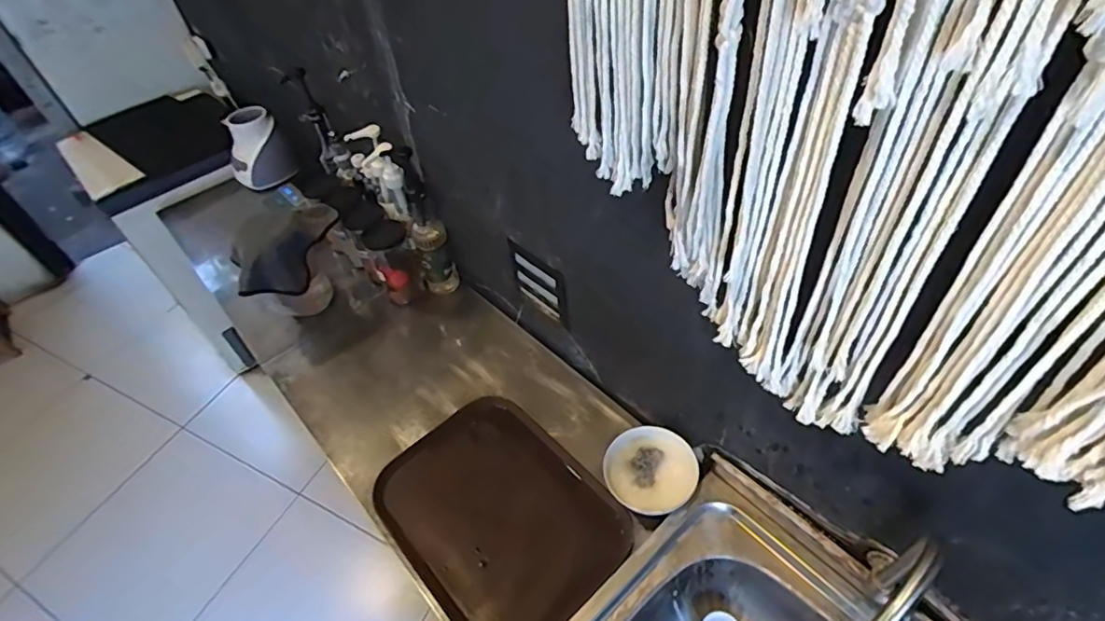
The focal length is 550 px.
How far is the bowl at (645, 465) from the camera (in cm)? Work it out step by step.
Opposite edges: (602, 471), (699, 471)
Physical span: about 16.1 cm
Span in pixels = 699 - 602 = 97 px
Distance from the camera = focal length * physical span / span in pixels = 550 * 16.1 / 97 = 91.3 cm
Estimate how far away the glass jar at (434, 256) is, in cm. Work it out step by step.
Opposite edges: (424, 221), (444, 294)
Physical span: about 17.3 cm
Span in pixels = sqrt((444 - 424)^2 + (294 - 221)^2) = 76 px
Distance from the camera = focal length * physical span / span in pixels = 550 * 17.3 / 76 = 125.2 cm
